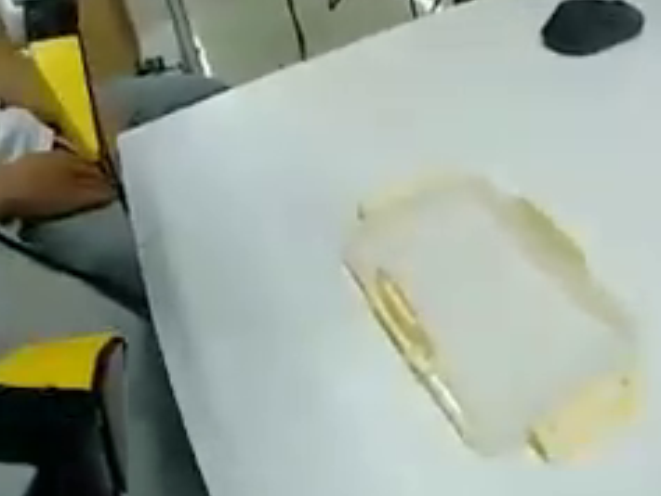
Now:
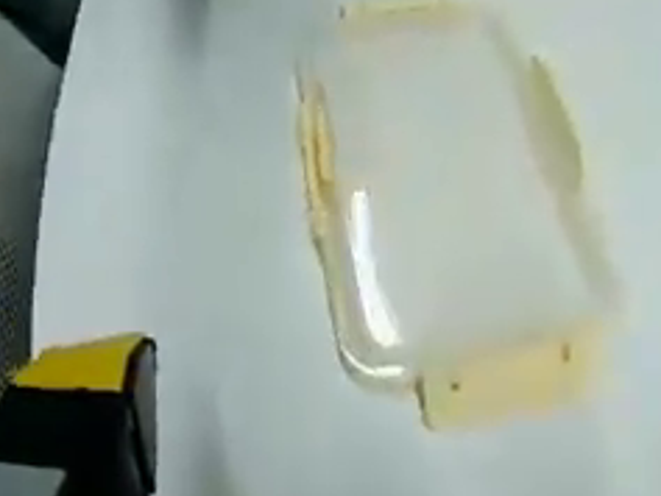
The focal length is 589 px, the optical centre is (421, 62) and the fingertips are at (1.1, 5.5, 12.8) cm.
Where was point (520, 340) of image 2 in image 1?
[587, 385]
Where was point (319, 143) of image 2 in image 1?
[400, 309]
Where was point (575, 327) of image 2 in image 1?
[621, 364]
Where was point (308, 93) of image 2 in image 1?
[367, 280]
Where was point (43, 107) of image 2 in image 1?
[149, 355]
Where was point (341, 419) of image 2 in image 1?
[485, 480]
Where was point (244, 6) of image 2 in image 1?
[282, 235]
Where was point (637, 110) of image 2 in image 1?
[606, 204]
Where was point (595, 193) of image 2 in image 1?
[598, 273]
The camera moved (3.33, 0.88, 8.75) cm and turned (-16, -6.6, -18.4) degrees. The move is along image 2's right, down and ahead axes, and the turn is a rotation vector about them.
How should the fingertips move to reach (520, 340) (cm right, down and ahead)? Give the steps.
In image 1: (587, 385)
Lens distortion: too large to triangulate
Depth by eye ≈ 19.6 cm
Right of the camera ≈ 3.6 cm
Down from the camera ≈ 10.2 cm
From the fingertips = (right, down, depth) − fingertips = (3.6, 10.2, 19.6) − (1.1, 5.5, 12.8) = (2.5, 4.7, 6.8) cm
Between the fingers? no
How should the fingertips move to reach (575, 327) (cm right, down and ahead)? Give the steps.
In image 1: (621, 364)
Lens distortion: too large to triangulate
Depth by eye ≈ 20.0 cm
Right of the camera ≈ 5.8 cm
Down from the camera ≈ 10.0 cm
From the fingertips = (right, down, depth) − fingertips = (5.8, 10.0, 20.0) − (1.1, 5.5, 12.8) = (4.7, 4.5, 7.2) cm
Between the fingers? no
